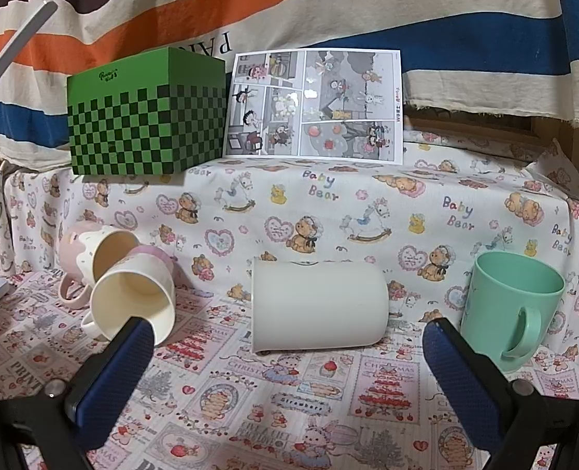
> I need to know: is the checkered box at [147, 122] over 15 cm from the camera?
yep
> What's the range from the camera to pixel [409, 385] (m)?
approximately 0.223 m
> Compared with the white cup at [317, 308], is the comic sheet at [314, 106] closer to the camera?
nope
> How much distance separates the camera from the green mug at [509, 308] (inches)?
approximately 7.7 in
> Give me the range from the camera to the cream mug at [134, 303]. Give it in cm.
approximately 27.2 cm
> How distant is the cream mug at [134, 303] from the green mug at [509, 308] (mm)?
approximately 324 mm
